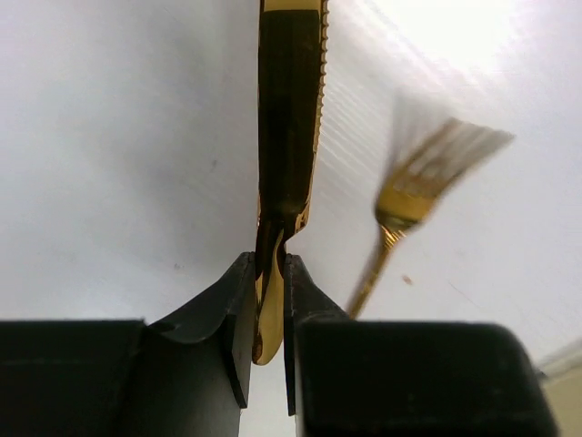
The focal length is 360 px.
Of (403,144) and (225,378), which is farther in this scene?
(403,144)

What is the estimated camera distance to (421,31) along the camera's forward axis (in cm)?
12.0

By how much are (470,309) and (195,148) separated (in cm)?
16.6

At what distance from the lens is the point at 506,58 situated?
0.124 metres

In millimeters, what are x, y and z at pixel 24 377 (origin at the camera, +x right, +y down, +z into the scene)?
(-23, 14, 31)

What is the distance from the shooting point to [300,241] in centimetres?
17.3

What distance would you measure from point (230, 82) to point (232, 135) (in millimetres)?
21

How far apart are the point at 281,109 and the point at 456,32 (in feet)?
0.221

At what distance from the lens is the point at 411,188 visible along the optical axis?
15.3 cm

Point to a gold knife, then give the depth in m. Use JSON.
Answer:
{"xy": [289, 110], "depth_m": 0.109}

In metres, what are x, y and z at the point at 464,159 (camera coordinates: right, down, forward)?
(0.074, -0.025, 0.145)

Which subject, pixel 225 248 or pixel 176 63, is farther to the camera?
pixel 225 248

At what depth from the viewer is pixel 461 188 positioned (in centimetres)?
15.3

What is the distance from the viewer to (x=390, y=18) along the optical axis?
11.9 cm

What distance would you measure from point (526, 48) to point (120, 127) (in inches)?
6.06

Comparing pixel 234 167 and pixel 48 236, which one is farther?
pixel 48 236

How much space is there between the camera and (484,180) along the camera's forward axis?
0.150 metres

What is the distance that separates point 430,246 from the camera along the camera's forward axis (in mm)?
171
